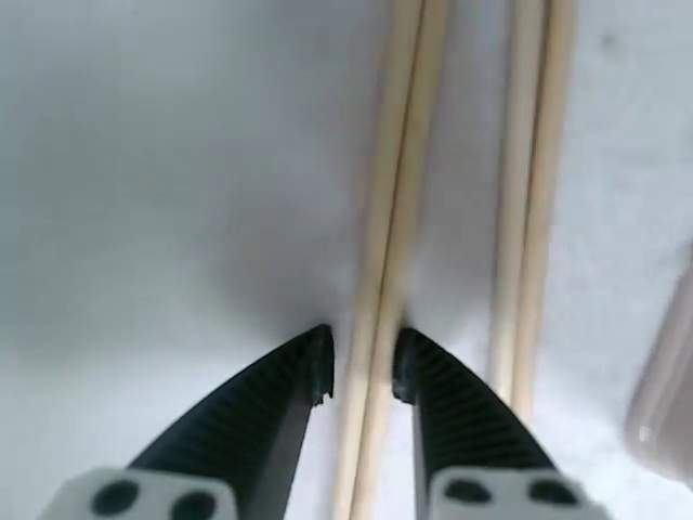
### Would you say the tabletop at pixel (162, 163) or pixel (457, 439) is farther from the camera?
the tabletop at pixel (162, 163)

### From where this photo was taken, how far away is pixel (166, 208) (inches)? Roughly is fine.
5 in

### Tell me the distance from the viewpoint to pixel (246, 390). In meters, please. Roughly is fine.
0.10 m

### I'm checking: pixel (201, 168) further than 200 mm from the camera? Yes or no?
no

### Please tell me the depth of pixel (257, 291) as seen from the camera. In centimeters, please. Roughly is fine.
14 cm

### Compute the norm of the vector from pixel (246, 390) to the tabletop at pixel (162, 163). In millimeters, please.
61 mm

